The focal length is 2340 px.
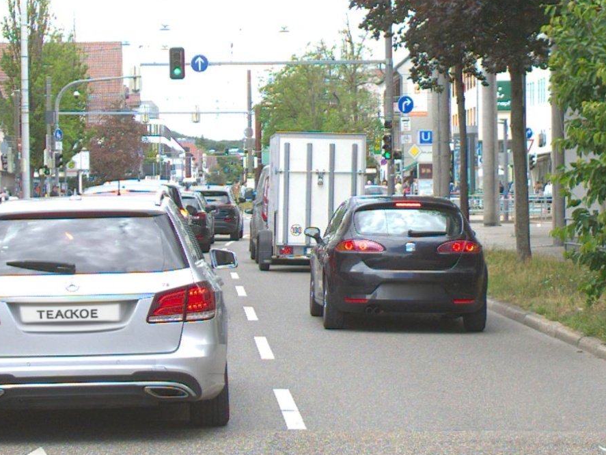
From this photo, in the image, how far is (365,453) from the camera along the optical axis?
527 inches

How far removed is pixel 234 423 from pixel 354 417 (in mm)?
1486

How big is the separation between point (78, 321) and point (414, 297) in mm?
10809

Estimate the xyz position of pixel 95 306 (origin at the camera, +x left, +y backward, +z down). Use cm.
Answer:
(120, -1353, 45)

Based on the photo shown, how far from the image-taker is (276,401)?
1669 centimetres

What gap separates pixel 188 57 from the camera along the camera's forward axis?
76.3 m

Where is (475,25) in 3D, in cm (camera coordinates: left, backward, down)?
(-268, -3667, -312)

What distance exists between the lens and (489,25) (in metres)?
36.2

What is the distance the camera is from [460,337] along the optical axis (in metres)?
24.4

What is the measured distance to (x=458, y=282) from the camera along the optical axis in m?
24.2

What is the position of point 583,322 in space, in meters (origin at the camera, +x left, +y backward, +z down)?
(-2.91, -24.47, 0.98)

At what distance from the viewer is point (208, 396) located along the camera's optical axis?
1366 cm

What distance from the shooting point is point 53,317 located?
13.6 metres

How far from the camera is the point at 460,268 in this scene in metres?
24.3

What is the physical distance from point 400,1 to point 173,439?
32.2 metres
